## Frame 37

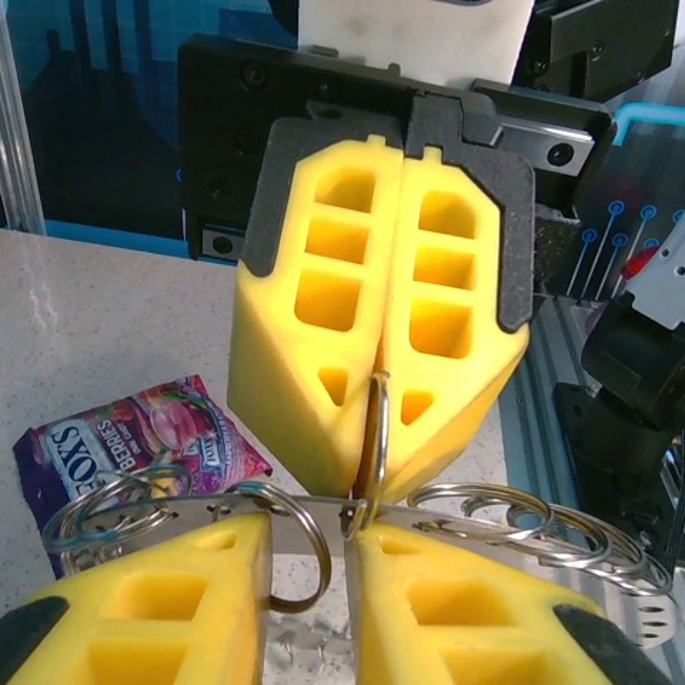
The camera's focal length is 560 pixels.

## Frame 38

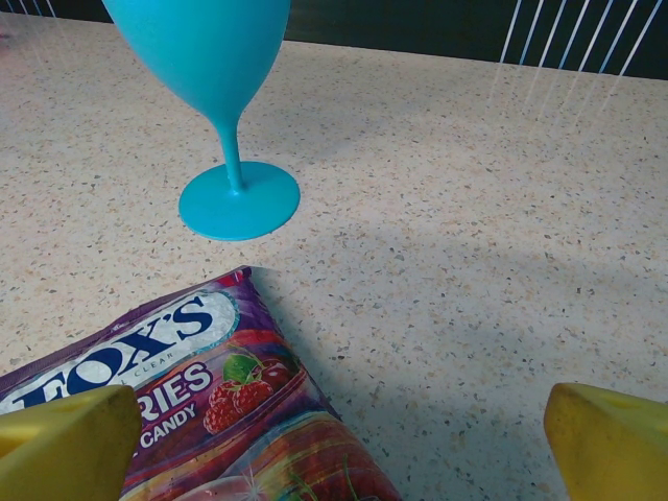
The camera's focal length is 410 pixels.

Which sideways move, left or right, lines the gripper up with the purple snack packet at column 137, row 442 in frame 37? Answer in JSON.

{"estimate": "left"}

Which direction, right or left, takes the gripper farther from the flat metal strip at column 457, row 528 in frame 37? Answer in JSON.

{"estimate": "left"}

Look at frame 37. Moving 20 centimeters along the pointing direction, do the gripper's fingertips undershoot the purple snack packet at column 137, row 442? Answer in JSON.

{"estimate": true}

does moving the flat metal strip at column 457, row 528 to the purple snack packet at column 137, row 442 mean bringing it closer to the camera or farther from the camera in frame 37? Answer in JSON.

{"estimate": "farther"}

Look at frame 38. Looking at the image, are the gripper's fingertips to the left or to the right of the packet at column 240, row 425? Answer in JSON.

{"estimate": "right"}

